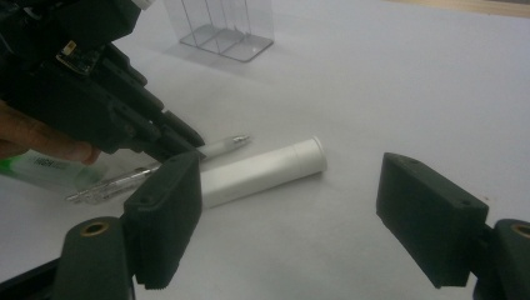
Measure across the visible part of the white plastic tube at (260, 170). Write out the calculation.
True size ≈ 2.5 cm
Edges: (256, 155), (267, 189)
Size in pixels = √((267 - 256)² + (189 - 155)²) = 36 px
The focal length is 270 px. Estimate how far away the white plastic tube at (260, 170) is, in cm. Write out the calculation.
Depth = focal length × true size / size in pixels = 270 × 2.5 / 36 = 18.8 cm
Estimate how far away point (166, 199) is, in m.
0.070
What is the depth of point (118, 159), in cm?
23.7
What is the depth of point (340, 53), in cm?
30.7
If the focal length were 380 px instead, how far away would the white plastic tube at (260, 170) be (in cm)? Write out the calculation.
Depth = focal length × true size / size in pixels = 380 × 2.5 / 36 = 26.4 cm
